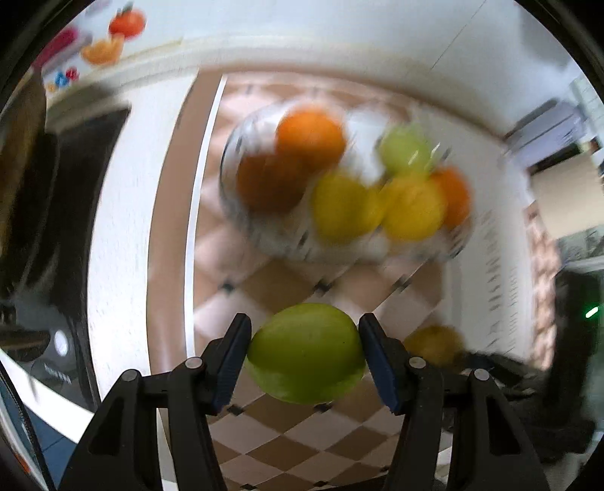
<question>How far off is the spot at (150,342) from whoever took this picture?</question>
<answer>The spot at (150,342) sits about 171 mm away.</answer>
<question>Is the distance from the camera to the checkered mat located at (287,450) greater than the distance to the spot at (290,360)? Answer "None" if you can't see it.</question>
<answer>yes</answer>
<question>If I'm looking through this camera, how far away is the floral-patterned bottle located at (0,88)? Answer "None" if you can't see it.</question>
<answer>None</answer>
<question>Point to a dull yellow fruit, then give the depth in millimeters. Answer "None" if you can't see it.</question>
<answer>(434,344), 139 mm</answer>
